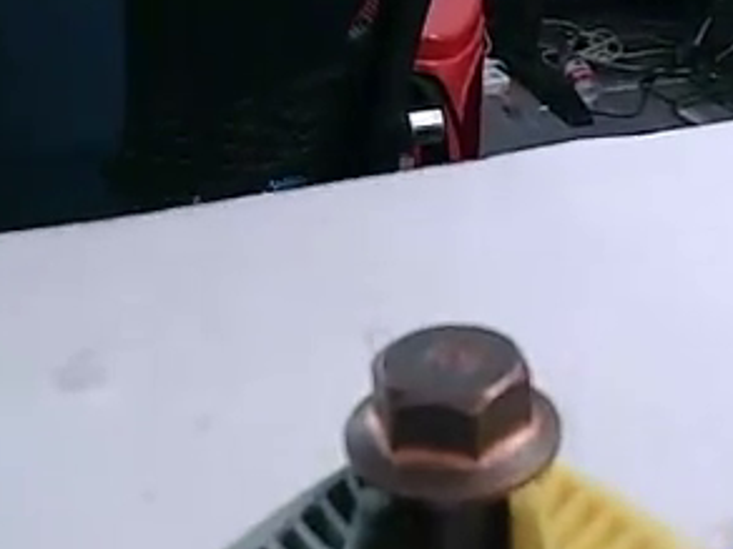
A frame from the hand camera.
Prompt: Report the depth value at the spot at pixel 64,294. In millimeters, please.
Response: 569 mm

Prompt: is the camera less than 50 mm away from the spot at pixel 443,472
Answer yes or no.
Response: no

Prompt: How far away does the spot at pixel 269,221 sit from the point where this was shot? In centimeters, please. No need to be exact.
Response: 64 cm

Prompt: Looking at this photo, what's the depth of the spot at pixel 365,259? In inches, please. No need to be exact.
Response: 24 in

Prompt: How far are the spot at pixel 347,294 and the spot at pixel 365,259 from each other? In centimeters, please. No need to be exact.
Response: 4 cm

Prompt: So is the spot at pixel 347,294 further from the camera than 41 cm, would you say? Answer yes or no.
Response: yes

